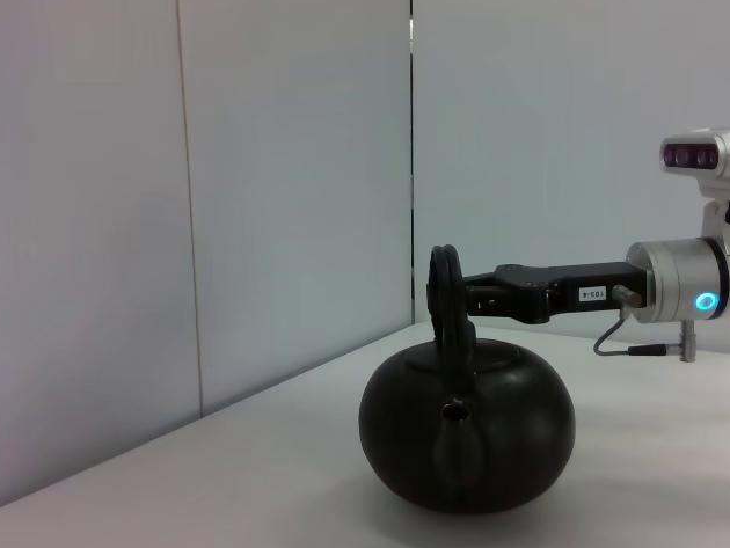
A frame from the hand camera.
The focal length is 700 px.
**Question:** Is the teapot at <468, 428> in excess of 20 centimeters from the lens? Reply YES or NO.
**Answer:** YES

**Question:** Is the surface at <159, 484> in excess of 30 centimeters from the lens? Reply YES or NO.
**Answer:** YES

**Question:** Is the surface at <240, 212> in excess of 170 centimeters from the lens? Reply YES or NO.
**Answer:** NO

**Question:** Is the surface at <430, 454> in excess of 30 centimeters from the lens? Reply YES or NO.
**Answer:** YES

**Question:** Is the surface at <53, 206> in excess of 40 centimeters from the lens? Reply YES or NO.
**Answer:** YES

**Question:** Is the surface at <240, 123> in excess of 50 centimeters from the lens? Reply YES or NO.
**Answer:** YES

